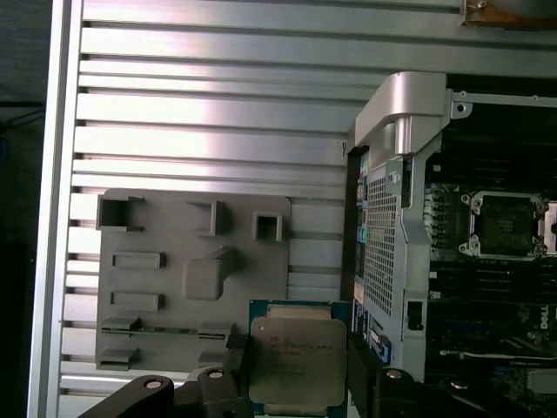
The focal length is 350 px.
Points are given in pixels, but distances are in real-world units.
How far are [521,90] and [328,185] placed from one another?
21.0 cm

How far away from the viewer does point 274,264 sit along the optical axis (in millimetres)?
400

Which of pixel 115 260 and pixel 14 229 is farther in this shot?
pixel 14 229

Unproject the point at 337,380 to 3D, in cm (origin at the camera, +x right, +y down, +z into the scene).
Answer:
(2.6, 7.3, 15.0)

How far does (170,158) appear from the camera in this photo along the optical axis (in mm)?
410

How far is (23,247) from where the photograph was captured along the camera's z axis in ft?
4.12

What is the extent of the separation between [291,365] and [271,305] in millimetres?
27

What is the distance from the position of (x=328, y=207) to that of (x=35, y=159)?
1302 millimetres

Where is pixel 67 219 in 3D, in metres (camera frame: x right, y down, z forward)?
(-0.249, 0.009, 0.408)

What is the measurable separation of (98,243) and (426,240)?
1.173 ft

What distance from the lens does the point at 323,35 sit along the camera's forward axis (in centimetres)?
41.1

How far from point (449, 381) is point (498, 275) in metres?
0.33

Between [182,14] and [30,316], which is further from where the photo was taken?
[30,316]

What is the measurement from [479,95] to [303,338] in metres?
0.21

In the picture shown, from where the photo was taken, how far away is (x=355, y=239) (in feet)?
1.27

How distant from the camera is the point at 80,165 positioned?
1.342ft

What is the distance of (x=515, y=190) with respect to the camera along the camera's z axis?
1.253 feet

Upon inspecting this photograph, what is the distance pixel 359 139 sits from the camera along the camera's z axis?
33.4 cm

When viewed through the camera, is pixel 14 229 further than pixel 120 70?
Yes

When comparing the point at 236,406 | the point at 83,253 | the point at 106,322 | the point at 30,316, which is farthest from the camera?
the point at 30,316

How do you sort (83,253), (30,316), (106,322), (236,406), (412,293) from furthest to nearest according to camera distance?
(30,316) > (83,253) > (106,322) > (412,293) > (236,406)

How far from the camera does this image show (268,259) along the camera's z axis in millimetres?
400

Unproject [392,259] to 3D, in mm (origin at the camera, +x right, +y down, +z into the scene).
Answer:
(89, 35, 263)
